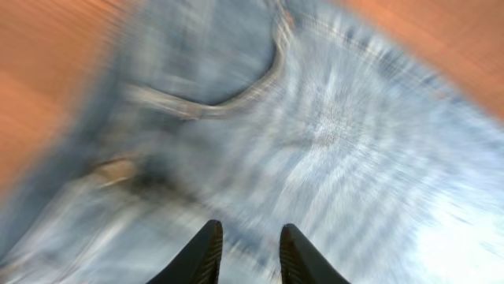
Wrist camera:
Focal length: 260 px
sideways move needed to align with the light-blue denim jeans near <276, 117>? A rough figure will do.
20 mm to the right
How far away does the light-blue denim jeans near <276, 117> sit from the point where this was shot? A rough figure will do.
220 mm
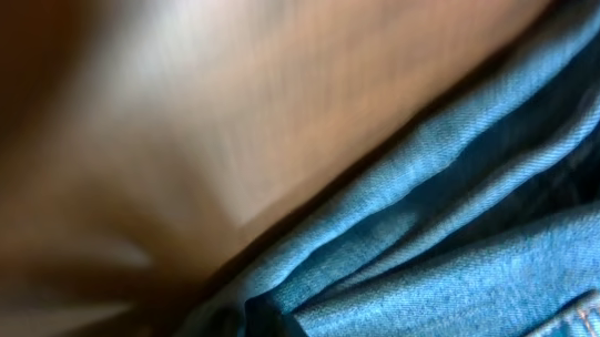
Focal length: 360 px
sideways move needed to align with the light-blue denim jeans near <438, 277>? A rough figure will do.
56 mm to the right
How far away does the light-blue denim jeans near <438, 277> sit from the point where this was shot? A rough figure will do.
109 mm
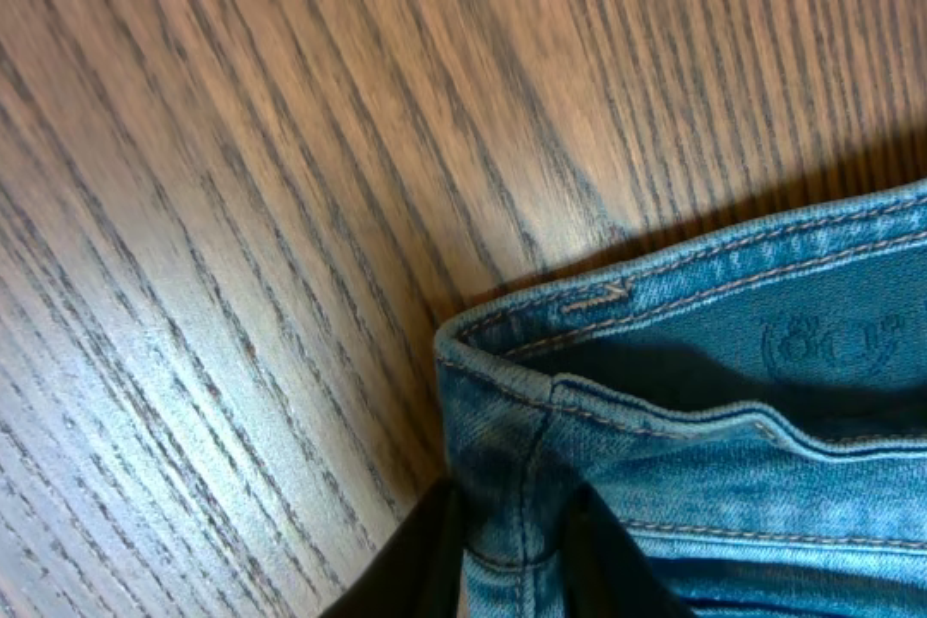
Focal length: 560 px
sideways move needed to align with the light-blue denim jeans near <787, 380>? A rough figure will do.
48 mm to the right
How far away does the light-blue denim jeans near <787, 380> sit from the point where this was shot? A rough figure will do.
98 mm
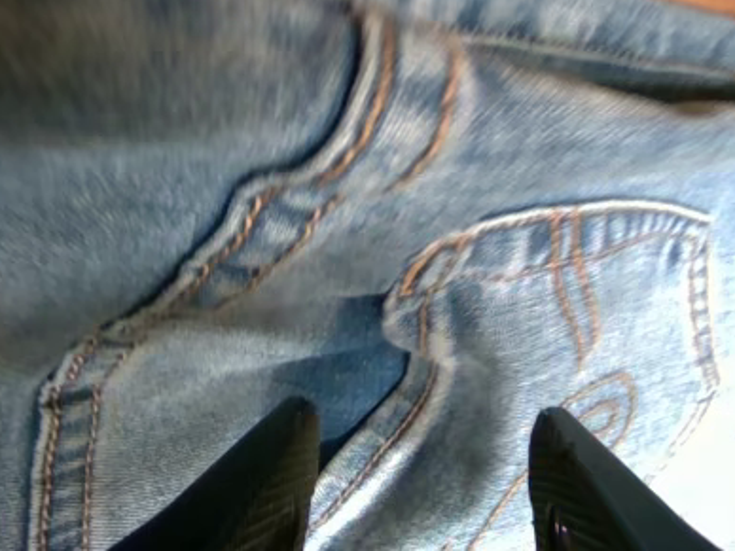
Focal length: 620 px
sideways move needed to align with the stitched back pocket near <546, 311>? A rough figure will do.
34 mm to the right
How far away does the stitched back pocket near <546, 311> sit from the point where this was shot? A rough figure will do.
176 mm
